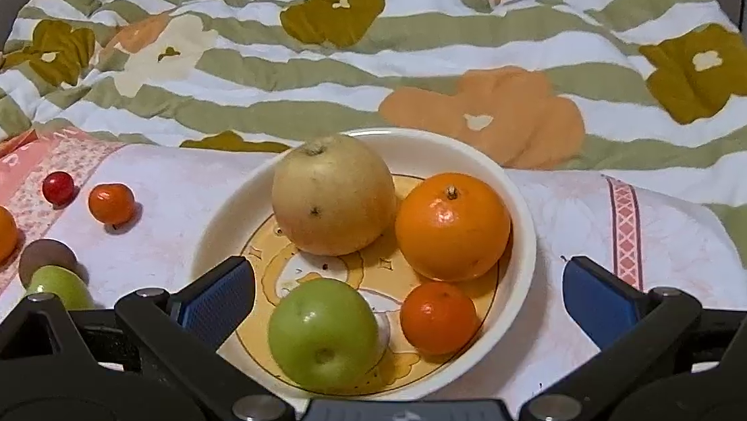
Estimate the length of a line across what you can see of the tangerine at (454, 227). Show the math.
True size: about 6.0 cm
Edge pixels: (397, 215), (507, 239)
Size in the image = sqrt((507 - 397)^2 + (239 - 215)^2) = 113 px
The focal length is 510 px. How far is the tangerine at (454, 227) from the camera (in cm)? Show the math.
Depth = focal length * true size / size in the image = 510 * 6.0 / 113 = 27.1 cm
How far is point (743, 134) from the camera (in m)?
0.503
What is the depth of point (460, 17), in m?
0.820
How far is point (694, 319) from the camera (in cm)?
7.5
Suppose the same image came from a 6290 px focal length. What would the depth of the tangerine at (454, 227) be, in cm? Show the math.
Depth = focal length * true size / size in the image = 6290 * 6.0 / 113 = 334.0 cm
